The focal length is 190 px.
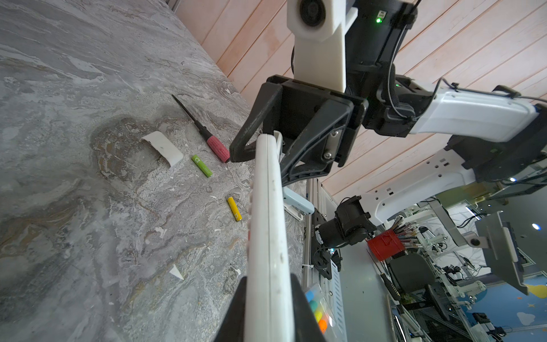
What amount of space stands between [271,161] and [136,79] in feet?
1.13

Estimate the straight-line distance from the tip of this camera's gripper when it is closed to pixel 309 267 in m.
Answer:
0.38

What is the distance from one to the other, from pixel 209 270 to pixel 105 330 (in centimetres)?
11.1

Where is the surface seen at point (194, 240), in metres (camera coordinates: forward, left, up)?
(0.259, 0.099, -0.081)

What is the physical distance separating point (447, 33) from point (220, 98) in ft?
2.16

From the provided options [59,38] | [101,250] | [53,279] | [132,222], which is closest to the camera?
[53,279]

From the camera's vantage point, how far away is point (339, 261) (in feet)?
1.79

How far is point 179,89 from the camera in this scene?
0.41 m

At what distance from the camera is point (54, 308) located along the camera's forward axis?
0.15 m

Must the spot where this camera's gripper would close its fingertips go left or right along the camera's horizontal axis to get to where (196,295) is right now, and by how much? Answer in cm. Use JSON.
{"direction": "left", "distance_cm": 8.3}

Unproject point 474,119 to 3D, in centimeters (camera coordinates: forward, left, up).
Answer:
(28.7, -31.1, 8.0)

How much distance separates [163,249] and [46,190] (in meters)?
0.12

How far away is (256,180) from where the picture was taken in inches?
4.22

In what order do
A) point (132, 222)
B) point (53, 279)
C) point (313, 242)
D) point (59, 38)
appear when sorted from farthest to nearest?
point (313, 242) > point (59, 38) > point (132, 222) > point (53, 279)

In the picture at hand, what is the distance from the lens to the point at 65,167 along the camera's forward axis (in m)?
0.20

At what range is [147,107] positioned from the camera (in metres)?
0.32

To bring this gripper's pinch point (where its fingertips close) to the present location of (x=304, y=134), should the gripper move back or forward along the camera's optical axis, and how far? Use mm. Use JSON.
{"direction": "forward", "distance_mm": 54}

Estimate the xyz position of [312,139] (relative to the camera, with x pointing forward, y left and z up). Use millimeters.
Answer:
(146, -34, 26)

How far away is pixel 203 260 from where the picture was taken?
0.835ft

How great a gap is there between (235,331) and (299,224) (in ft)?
1.48

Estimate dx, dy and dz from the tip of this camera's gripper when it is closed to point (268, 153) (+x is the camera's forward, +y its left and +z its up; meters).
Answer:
(0.028, -0.001, 0.064)

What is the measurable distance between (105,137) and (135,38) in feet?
0.86

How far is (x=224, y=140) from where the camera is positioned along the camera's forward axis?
43.3cm

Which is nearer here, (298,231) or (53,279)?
(53,279)

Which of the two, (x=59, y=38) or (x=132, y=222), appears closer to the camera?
(x=132, y=222)

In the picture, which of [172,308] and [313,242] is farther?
[313,242]

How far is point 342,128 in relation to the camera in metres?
0.16
